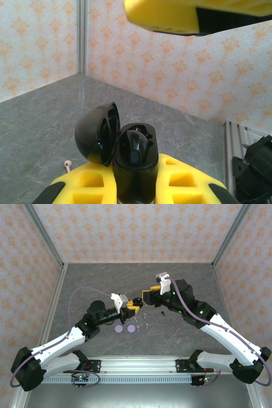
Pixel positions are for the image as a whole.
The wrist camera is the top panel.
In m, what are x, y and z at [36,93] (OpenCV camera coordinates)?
(-0.365, -0.033, 0.623)

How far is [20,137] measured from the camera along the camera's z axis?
434 mm

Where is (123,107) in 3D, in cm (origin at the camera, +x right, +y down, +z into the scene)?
(-4.0, 2.0, 63.8)

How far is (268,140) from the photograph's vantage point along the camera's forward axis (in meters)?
0.34

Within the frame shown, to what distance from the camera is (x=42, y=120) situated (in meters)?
0.50

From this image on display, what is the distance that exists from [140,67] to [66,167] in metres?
0.51

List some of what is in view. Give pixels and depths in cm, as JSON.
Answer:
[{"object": "glossy black charging case", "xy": [135, 163], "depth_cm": 6.6}]

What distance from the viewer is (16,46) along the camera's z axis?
0.56m

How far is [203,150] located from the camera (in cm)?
50.6

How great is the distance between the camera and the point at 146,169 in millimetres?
65

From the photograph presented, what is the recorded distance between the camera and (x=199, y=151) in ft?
1.65

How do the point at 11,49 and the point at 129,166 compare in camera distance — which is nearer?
the point at 129,166

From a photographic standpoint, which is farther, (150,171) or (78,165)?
(78,165)

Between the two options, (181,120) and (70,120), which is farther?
(181,120)

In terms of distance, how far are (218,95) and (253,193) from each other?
0.37 meters

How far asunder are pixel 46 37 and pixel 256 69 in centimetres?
77.7

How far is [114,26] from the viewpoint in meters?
0.72

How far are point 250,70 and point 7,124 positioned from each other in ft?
2.58
